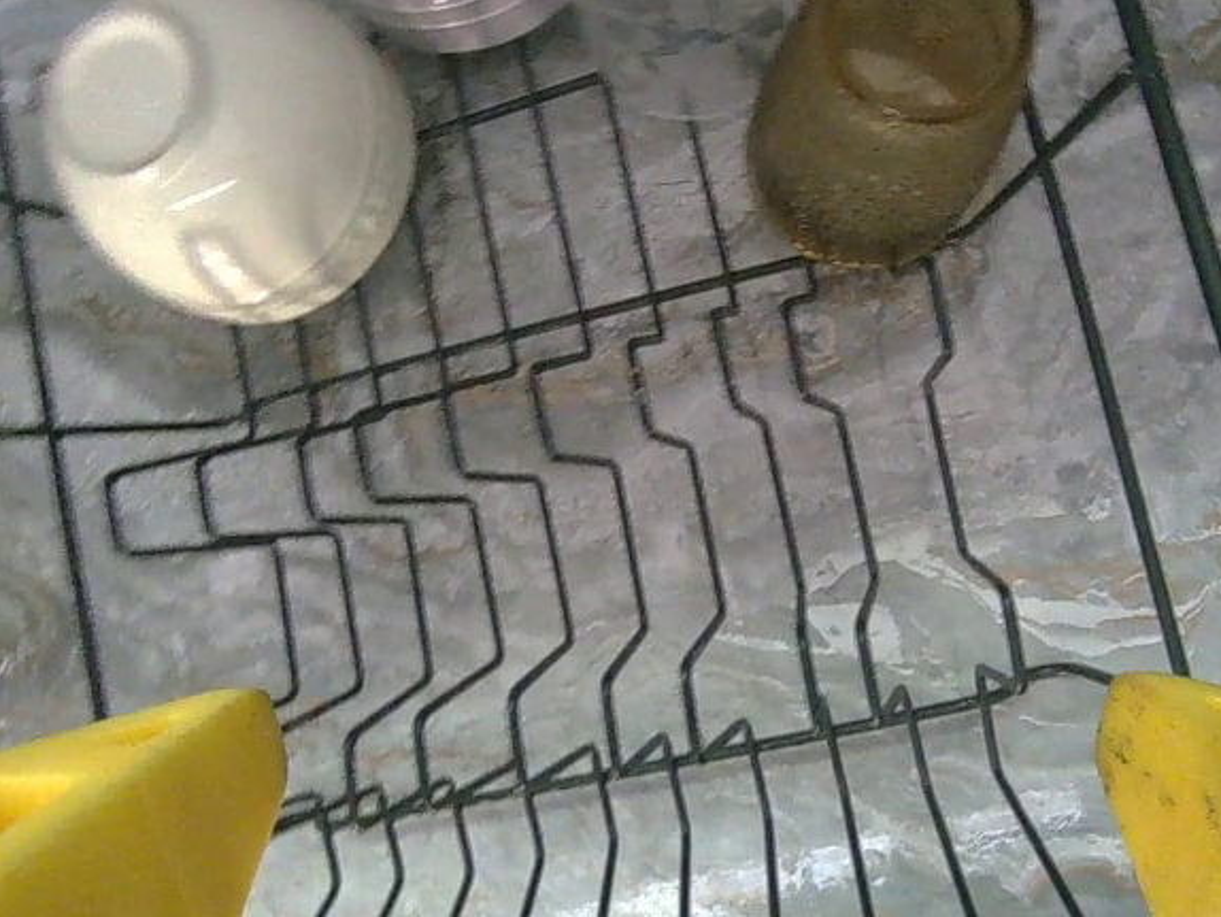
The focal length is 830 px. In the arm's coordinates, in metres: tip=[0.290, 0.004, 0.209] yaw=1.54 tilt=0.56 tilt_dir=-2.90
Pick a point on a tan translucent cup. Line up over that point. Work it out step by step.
Tan translucent cup: pixel (894, 86)
Spot straight below the gripper: (785, 565)
Offset right in the image ≈ 0.034 m
Offset up in the image ≈ 0.116 m
Image right, in the arm's axes = (cos(yaw), sin(yaw)) = (cos(1.54), sin(1.54)) = (0.031, 1.000)
Image up, in the arm's axes = (-sin(yaw), cos(yaw)) = (-1.000, 0.031)
Move = offset right * image right + offset up * image up = 0.034 * (0.031, 1.000) + 0.116 * (-1.000, 0.031) = (-0.115, 0.038) m
Target = tip + move = (0.290, 0.004) + (-0.115, 0.038) = (0.175, 0.042) m
Distance to move = sqrt((-0.115)^2 + 0.038^2) = 0.121 m
Lined up before moving (within 0.02 m)? 0.121 >= 0.02, so no
